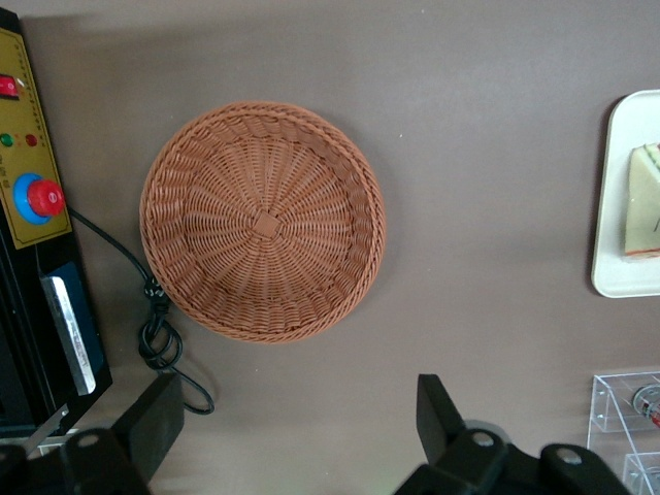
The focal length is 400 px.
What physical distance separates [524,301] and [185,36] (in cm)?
55.4

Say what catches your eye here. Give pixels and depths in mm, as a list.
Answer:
- basket (261, 222): 507 mm

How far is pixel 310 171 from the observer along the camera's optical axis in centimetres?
49.3

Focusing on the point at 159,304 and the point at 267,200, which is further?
the point at 159,304

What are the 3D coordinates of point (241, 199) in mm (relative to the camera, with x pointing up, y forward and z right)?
(67, 502, -114)

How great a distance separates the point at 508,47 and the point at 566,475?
0.504 metres

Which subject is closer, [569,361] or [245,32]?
[245,32]

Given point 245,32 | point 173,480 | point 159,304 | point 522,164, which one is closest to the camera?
point 245,32

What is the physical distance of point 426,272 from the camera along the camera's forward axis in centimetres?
54.4

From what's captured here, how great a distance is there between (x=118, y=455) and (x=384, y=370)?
1.691 feet

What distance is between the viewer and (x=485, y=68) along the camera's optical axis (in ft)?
1.559

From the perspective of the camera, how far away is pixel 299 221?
508 mm

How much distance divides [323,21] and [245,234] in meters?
0.271

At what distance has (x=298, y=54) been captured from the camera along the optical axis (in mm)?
472

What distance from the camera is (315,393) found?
1.954ft

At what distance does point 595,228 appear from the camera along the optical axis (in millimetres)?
528

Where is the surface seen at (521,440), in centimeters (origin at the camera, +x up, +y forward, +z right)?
(-29.2, 61.7, 29.3)

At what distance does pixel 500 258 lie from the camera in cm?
53.9
